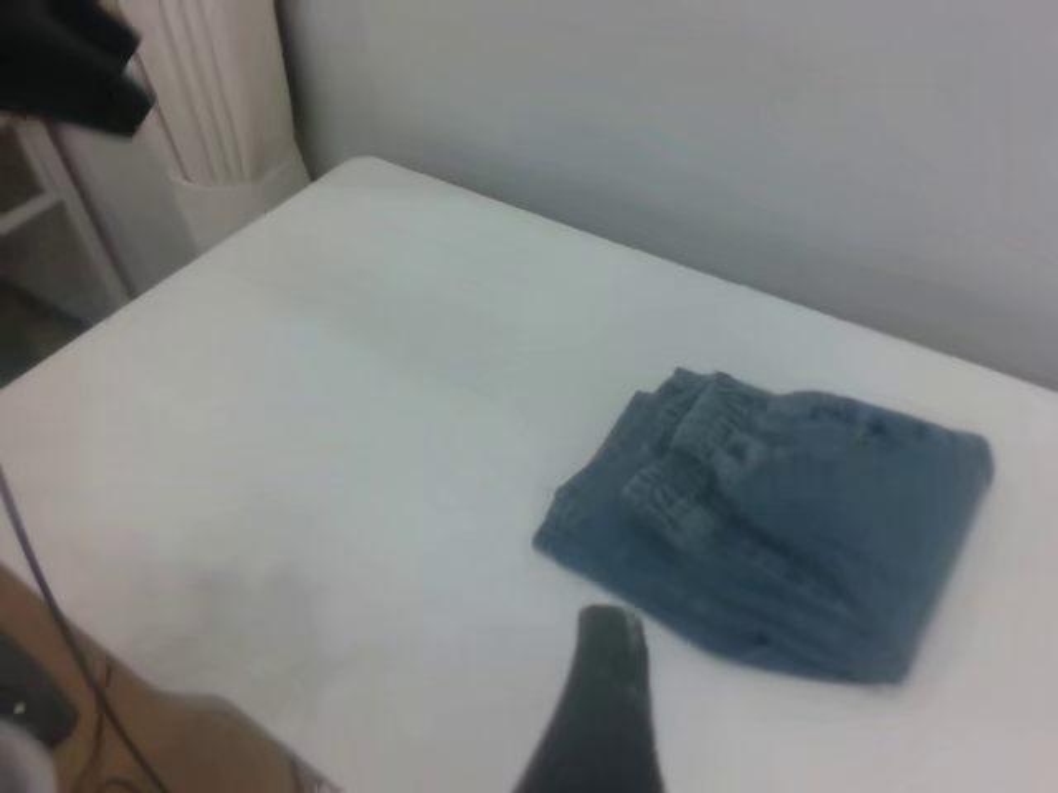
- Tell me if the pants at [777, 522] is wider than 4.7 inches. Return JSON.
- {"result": true}
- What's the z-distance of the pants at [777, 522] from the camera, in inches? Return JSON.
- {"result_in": 26.7}
